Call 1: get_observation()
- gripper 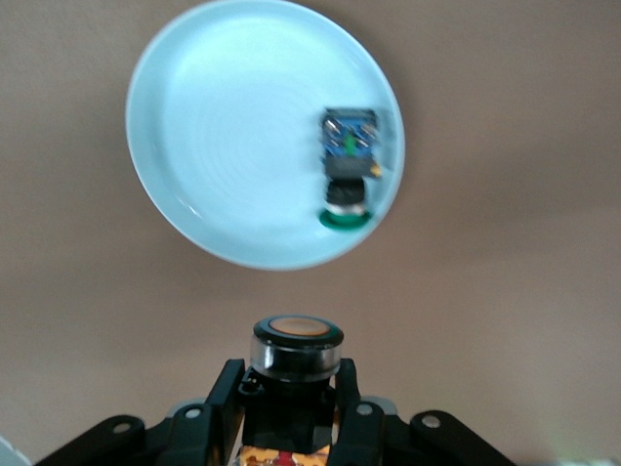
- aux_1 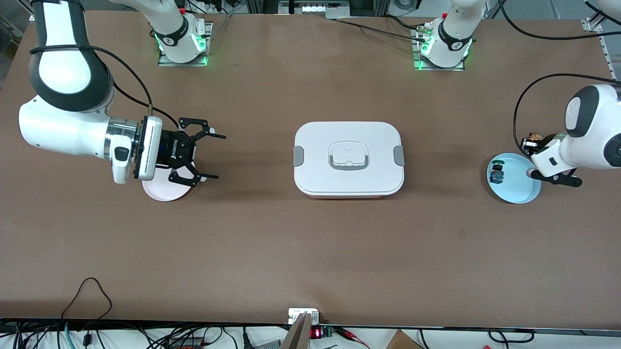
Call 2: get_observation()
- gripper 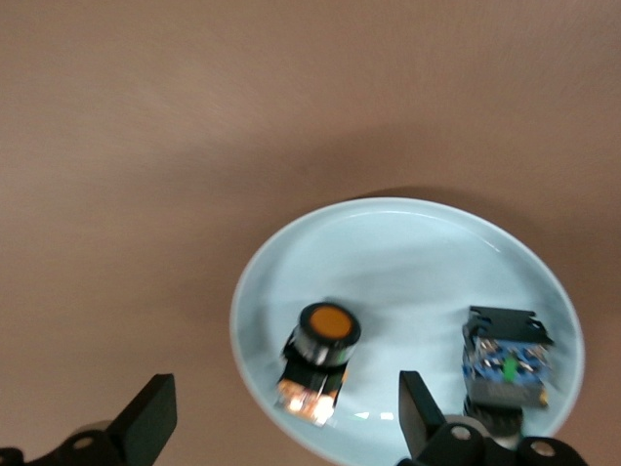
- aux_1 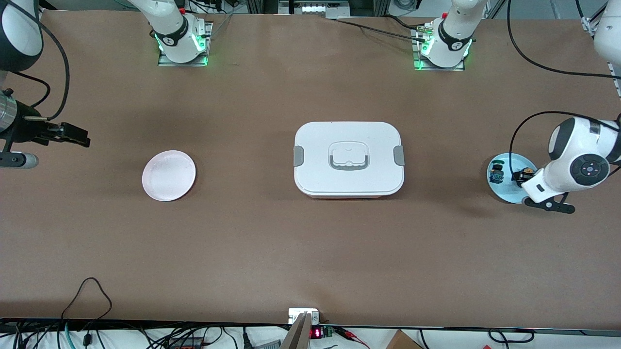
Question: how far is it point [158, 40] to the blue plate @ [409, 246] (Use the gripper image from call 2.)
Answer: 16.7 centimetres

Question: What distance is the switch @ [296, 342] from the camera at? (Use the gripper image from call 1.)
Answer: 13.3 centimetres

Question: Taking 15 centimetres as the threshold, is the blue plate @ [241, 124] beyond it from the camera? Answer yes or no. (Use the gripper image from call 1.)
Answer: yes

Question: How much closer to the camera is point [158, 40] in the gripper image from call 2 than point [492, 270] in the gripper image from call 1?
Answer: 11.5 centimetres

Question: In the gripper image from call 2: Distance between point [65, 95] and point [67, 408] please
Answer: 27.2 centimetres

